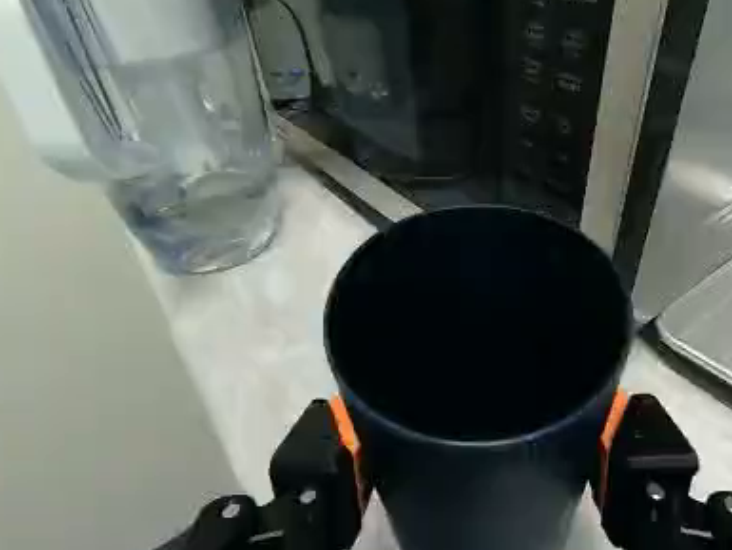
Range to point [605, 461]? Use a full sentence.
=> The estimated depth of point [605, 461] from the camera is 4.3 inches.
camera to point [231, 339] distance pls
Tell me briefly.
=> Point [231, 339] has a depth from the camera of 14.6 inches.
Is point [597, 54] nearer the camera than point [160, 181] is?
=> yes
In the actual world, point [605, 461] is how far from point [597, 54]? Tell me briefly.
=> The distance from point [605, 461] to point [597, 54] is 6.4 inches.
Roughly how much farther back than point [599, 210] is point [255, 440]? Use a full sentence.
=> The depth offset of point [255, 440] relative to point [599, 210] is 3.6 inches.
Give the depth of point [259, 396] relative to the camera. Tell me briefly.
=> Point [259, 396] lies at roughly 12.6 inches from the camera.
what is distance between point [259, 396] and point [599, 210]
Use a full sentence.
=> The vector from point [259, 396] to point [599, 210] has a length of 9.5 inches.
